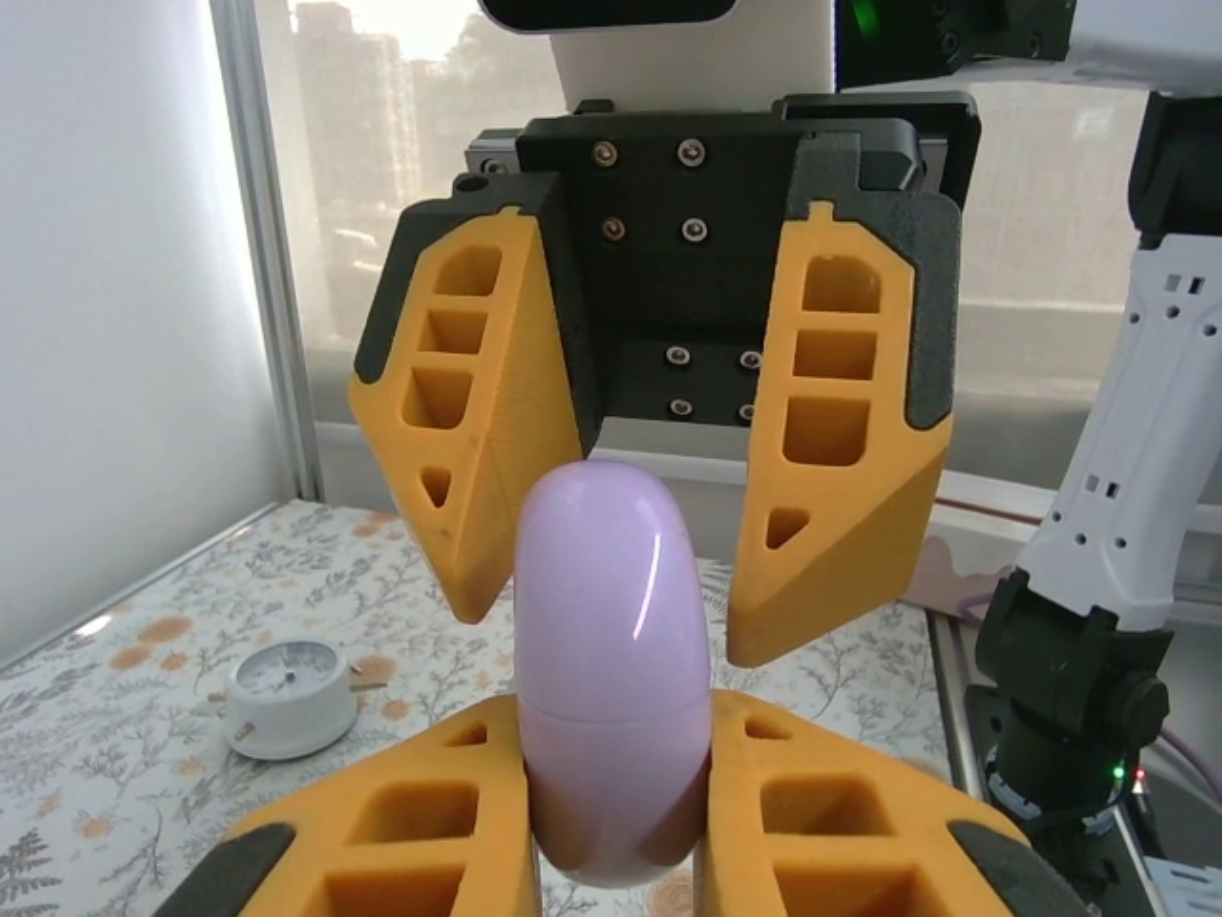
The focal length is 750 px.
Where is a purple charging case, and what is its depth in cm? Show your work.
Pixel: (615, 612)
Opposite edges: (514, 673), (711, 673)
Apparent span = 711 - 514 = 197 px
Physical span ~ 2.0 cm
Distance from the camera = focal length * physical span / apparent span = 750 * 2.0 / 197 = 7.6 cm
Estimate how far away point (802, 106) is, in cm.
13.7
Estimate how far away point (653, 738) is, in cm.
7.0
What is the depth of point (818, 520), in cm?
9.5
